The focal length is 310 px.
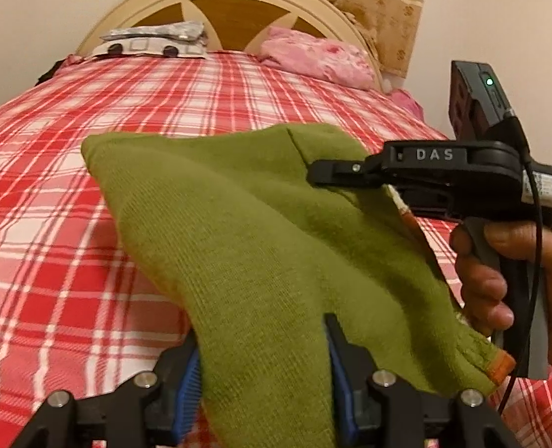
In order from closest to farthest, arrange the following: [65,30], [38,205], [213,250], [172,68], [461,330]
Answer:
[213,250]
[461,330]
[38,205]
[172,68]
[65,30]

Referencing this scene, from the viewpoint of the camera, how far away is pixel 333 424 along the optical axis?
0.076 metres

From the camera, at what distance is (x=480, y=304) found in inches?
6.06

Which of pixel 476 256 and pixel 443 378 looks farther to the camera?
pixel 476 256

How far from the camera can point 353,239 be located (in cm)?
16.3

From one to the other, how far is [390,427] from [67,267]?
0.268 metres

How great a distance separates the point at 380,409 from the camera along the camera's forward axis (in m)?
0.066

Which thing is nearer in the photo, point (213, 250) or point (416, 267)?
point (213, 250)

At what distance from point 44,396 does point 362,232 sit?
22.6cm

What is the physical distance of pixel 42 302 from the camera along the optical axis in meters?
0.184

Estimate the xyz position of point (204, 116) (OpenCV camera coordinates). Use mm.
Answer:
(-139, -213, 561)

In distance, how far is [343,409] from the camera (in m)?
0.069

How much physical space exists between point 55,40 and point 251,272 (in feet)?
6.847

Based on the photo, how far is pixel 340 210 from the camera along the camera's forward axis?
0.564 feet

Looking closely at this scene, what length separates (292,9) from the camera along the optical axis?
141.4 centimetres

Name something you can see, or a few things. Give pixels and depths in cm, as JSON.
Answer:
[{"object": "pink pillow", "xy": [318, 56], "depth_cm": 127.7}, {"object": "small green knitted garment", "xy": [254, 249], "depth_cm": 12.0}]

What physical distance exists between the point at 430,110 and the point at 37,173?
234.2 centimetres

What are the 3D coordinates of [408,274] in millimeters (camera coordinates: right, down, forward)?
(72, 27, 152)
